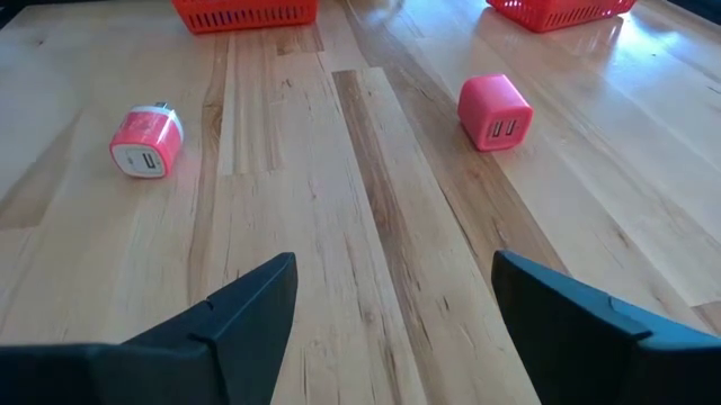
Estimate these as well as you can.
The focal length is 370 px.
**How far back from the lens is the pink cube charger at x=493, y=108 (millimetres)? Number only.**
220

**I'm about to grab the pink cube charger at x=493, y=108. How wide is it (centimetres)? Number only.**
3.8

